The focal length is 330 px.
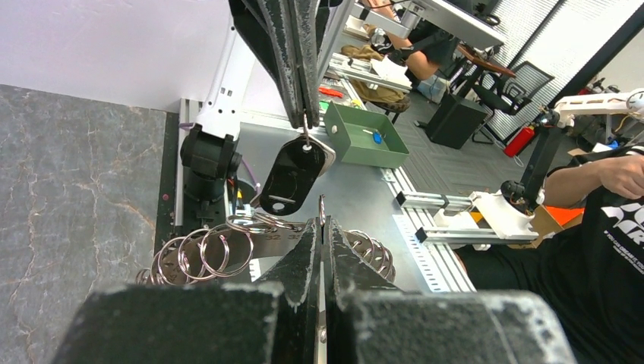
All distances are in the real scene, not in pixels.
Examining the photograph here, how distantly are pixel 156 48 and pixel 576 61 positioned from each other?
4.207 m

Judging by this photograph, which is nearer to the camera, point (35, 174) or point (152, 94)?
point (35, 174)

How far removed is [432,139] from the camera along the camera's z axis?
10.510ft

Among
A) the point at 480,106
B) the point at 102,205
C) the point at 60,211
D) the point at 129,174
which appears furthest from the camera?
the point at 480,106

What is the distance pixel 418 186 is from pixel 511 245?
157.4 cm

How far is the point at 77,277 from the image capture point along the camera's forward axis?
16.52 inches

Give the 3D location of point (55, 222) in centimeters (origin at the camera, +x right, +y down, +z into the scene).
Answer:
(-38.3, 5.6, 45.8)

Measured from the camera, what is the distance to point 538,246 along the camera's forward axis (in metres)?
0.974

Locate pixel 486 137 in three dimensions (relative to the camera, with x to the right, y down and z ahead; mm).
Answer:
(1927, -548, 3955)

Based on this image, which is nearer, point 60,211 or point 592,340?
point 60,211

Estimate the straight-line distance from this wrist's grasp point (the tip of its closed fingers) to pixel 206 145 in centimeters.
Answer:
38.5

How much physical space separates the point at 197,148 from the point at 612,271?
3.081 feet

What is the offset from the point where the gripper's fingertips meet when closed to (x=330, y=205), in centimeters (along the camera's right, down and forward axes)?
(0.9, 3.2, 56.4)

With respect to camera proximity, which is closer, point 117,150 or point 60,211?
point 60,211

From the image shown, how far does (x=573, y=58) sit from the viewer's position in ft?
11.368

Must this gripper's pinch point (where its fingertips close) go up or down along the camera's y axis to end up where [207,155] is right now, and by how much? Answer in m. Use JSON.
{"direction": "up", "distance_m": 0.059}

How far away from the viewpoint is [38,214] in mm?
456

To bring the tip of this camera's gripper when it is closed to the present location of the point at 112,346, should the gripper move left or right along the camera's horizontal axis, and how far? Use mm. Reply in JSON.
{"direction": "left", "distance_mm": 18}

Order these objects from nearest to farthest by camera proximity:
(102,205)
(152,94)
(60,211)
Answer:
1. (60,211)
2. (102,205)
3. (152,94)

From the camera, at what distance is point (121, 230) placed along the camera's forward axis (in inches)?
19.21

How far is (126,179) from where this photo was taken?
1.825 feet

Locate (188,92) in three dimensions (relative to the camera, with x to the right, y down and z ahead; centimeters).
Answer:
(-31.8, -20.7, 74.8)

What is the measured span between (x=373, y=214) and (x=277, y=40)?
0.644 meters

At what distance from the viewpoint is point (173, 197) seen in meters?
0.569

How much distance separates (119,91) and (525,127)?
4101 millimetres

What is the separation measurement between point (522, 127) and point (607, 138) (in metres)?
0.918

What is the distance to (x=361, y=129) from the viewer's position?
3.276ft
